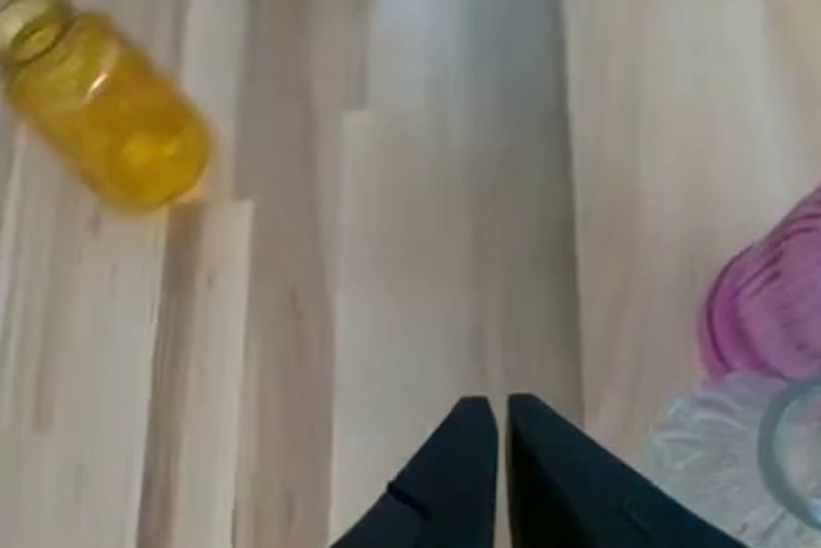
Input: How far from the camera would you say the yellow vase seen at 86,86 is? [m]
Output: Roughly 0.287 meters.
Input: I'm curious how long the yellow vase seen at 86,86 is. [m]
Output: Roughly 0.113 meters.
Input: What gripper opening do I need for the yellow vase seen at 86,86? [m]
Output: Roughly 0.054 meters.
